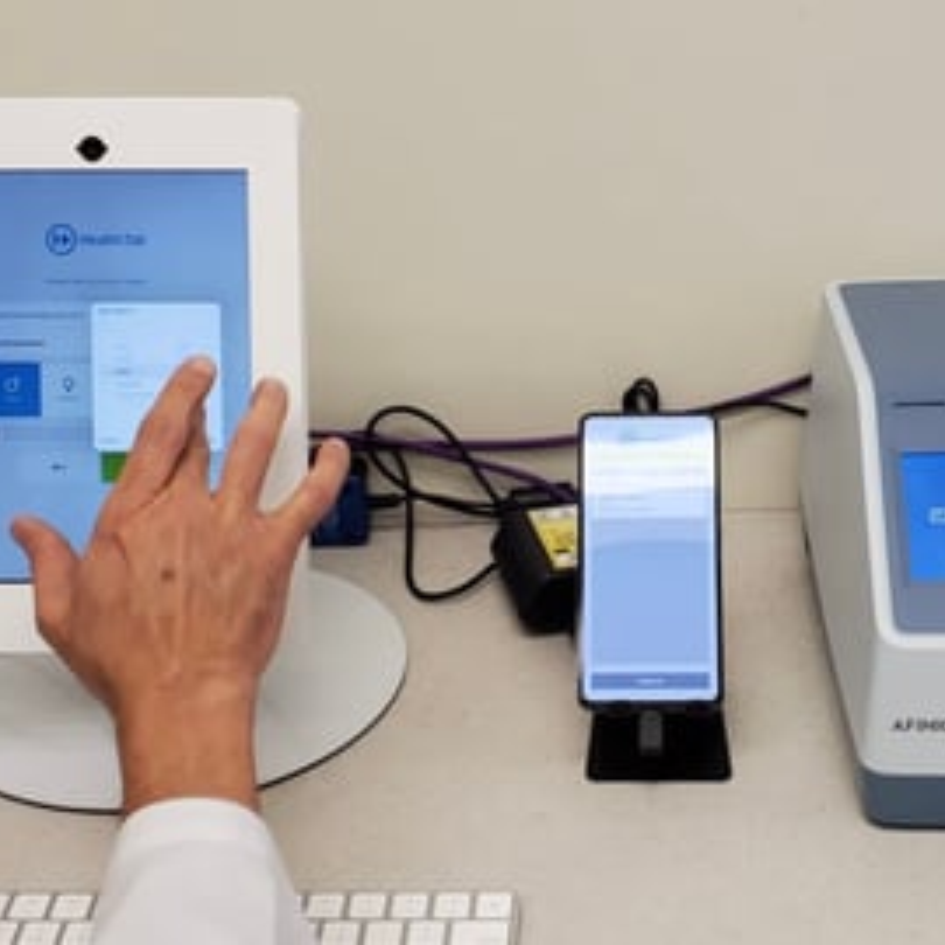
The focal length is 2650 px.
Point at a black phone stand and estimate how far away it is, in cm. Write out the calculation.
Position in the image: (659, 743)
Edge pixels: (586, 750), (726, 743)
Span in pixels = √((726 - 586)² + (750 - 743)²) = 140 px
Actual span ≈ 7.0 cm
Distance from the camera = focal length × actual span / span in pixels = 2650 × 7.0 / 140 = 132.5 cm
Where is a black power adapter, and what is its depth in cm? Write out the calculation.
Position in the image: (540, 558)
Edge pixels: (533, 491), (547, 631)
Span in pixels = √((547 - 533)² + (631 - 491)²) = 141 px
Actual span ≈ 7.7 cm
Distance from the camera = focal length × actual span / span in pixels = 2650 × 7.7 / 141 = 144.7 cm
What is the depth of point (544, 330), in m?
1.533
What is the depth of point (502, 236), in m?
1.510
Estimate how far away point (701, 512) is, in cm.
132.9
